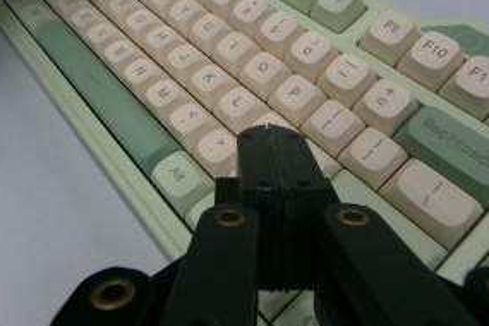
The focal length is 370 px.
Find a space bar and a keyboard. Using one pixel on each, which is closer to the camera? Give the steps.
Space bar: pixel (139, 134), depth ≈ 15.5 cm
Keyboard: pixel (193, 38), depth ≈ 18.0 cm
Comparison: 15.5 < 18.0
Answer: space bar
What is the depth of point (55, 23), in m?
0.20
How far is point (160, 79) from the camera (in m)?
0.17
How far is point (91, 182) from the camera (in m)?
0.18
